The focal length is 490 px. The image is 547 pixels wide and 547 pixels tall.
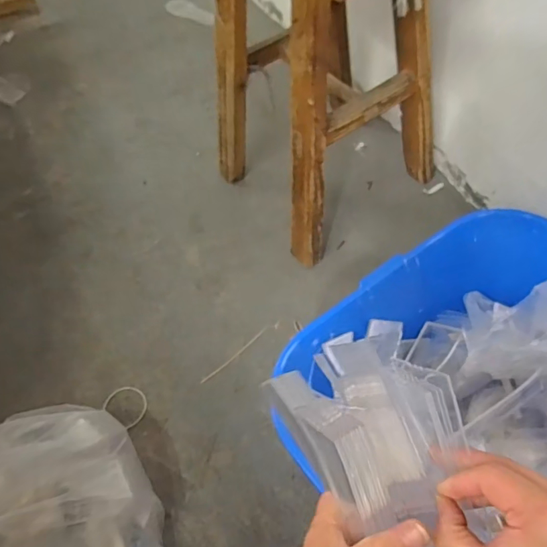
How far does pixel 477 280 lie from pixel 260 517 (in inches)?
18.90

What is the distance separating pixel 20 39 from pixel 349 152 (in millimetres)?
927

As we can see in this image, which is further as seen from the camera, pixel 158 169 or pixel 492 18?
pixel 158 169

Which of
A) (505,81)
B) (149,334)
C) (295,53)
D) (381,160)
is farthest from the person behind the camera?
(381,160)

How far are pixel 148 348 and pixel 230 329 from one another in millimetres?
141

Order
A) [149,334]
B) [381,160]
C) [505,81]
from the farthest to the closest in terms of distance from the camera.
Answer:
[381,160], [149,334], [505,81]

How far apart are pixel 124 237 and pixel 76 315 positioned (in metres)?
0.18

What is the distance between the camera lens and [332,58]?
3.128 feet

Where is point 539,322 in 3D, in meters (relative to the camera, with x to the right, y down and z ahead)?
(0.337, 0.062, 0.594)

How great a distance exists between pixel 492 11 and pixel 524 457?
2.088ft

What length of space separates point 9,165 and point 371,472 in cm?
110.3

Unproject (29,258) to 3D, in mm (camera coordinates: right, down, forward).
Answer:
(-454, -24, 979)

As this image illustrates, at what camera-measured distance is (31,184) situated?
110.2cm

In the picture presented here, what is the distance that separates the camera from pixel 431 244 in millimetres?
718

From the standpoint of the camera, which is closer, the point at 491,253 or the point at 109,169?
the point at 491,253

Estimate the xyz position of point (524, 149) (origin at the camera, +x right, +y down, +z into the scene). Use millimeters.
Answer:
(404, -198, 773)

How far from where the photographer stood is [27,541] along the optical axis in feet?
1.97

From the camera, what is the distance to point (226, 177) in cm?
103.5

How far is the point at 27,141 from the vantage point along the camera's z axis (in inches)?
45.79

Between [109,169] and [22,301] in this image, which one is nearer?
[22,301]

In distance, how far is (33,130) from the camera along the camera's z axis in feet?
3.88

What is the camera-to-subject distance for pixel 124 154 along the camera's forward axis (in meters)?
1.11

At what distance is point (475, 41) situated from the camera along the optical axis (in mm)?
765
